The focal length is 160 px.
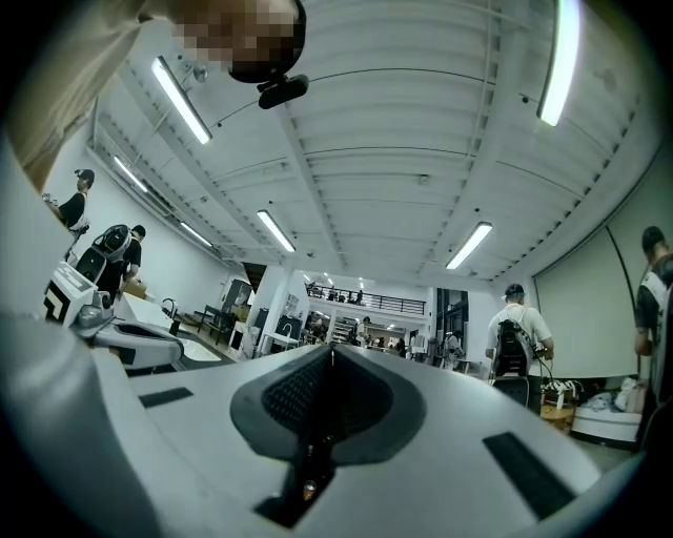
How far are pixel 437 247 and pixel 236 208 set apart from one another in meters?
3.894

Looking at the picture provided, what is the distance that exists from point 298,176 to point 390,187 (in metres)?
1.138

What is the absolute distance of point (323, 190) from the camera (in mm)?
2080

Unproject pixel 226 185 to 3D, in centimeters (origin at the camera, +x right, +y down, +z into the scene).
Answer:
(-191.3, -142.1, 224.9)

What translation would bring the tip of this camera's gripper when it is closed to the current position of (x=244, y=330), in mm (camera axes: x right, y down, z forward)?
(-2222, 1476, 3262)

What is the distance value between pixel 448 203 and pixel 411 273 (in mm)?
2119

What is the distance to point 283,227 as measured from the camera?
10.365 feet

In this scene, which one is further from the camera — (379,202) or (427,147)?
(379,202)

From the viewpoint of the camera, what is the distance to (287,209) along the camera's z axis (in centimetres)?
260.6

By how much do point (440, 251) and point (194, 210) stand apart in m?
5.610

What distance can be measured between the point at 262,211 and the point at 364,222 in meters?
1.657

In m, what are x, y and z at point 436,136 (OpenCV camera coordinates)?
(0.924, -1.215, 1.070)

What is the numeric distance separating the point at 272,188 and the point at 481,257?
380.8cm

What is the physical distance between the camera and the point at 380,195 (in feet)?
6.356

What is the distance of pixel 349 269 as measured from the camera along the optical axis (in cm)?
400.2

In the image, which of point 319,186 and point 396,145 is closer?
point 396,145

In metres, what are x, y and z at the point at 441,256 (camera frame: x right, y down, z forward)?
(1.924, -0.191, 2.625)

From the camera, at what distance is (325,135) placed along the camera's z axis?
1352 millimetres

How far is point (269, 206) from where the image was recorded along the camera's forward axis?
2.618 m

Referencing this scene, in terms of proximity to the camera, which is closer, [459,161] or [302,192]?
[459,161]

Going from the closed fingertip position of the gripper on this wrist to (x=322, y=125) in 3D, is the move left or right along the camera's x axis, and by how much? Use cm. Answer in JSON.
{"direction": "left", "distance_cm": 13.8}

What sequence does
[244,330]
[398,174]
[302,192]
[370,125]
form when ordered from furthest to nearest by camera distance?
[244,330] > [302,192] > [398,174] > [370,125]

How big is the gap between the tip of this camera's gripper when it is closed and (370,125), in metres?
1.771

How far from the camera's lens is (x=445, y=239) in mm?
2185

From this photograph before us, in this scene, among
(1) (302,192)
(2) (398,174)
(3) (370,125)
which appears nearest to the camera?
(3) (370,125)

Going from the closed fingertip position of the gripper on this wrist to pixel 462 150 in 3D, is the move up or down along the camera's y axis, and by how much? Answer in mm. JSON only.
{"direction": "up", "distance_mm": 1182}

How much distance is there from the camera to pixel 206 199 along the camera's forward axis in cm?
261.7
